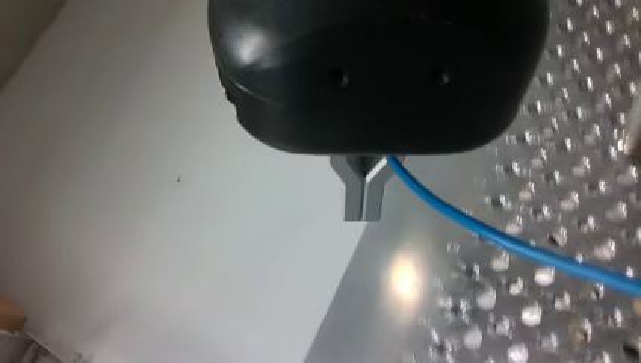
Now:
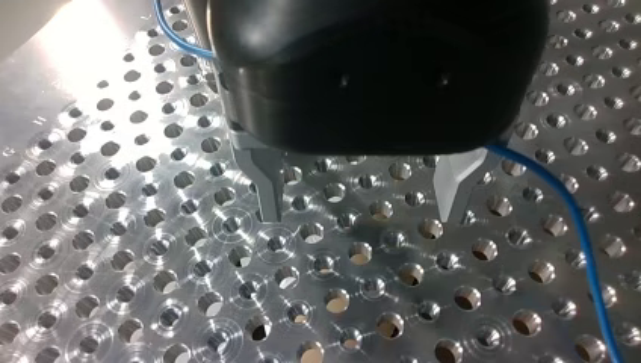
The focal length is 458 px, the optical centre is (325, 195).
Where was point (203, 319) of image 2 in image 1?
out of view
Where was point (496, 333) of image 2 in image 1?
out of view
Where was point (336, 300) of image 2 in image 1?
out of view
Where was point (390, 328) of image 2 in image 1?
out of view
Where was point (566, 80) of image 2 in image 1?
out of view
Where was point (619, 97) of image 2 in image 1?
out of view
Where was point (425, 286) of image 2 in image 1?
out of view
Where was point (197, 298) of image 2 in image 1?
out of view
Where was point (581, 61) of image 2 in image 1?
out of view
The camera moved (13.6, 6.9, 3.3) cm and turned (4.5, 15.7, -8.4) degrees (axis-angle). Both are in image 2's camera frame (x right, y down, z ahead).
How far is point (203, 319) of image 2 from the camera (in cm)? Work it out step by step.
Same point in image 1: out of view, so can't triangulate
Estimated depth ≈ 16.2 cm
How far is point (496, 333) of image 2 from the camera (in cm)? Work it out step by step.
Same point in image 1: out of view, so can't triangulate
Estimated depth ≈ 15.3 cm
